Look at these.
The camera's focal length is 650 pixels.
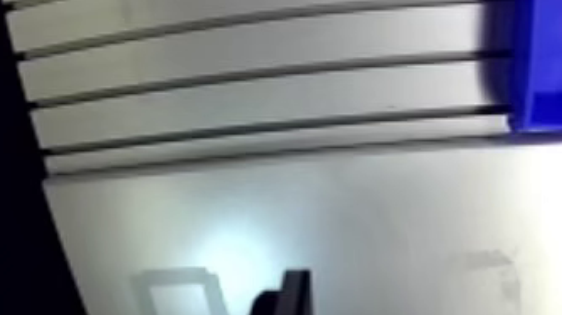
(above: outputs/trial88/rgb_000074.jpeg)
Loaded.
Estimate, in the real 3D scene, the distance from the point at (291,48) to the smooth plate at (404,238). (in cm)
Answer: 20.4 centimeters
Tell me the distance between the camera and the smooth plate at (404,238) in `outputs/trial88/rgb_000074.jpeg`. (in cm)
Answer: Its depth is about 59.2 centimeters.
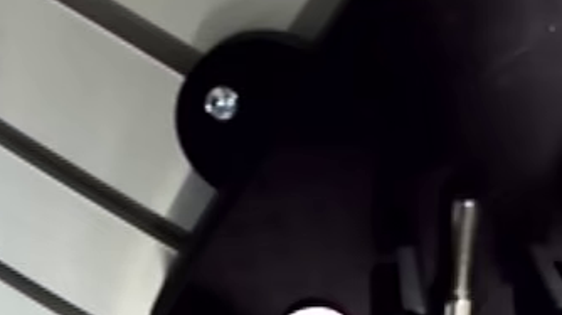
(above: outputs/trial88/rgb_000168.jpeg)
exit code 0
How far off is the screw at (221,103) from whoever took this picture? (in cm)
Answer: Looks like 16.1 centimeters.
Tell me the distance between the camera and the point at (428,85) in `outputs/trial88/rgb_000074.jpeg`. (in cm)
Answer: Roughly 54.2 centimeters.
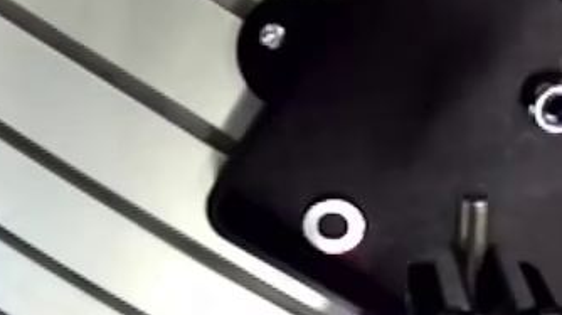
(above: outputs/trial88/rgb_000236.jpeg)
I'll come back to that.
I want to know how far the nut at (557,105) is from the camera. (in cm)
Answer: Close to 21.8 centimeters.
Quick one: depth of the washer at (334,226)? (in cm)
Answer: It's roughly 25.6 centimeters from the lens.
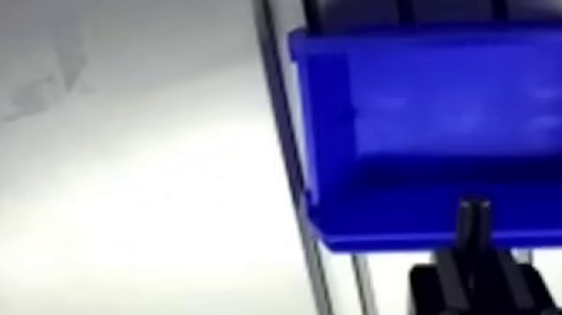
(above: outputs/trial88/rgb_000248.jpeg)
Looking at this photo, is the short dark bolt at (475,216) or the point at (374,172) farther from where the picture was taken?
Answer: The point at (374,172) is more distant.
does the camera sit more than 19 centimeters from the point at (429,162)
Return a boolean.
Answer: true
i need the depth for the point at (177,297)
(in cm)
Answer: Roughly 40.9 centimeters.
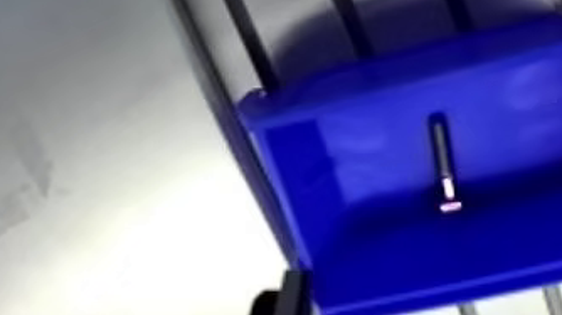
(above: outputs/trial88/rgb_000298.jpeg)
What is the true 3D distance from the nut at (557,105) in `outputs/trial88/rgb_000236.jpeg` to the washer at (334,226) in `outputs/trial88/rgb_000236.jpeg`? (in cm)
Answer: Estimated: 9.9 centimeters.
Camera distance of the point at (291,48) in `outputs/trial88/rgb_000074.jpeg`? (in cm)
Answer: I'd estimate 54.6 centimeters.
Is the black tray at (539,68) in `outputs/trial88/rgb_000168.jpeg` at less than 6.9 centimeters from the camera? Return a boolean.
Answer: false
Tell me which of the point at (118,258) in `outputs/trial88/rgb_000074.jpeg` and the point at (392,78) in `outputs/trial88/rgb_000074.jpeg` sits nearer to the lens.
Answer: The nearer one is the point at (392,78) in `outputs/trial88/rgb_000074.jpeg`.
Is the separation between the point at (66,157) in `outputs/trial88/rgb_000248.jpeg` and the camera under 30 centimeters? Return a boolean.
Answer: false
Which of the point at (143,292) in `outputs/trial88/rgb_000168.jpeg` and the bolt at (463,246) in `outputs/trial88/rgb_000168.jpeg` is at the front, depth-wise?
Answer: The bolt at (463,246) in `outputs/trial88/rgb_000168.jpeg` is closer to the camera.
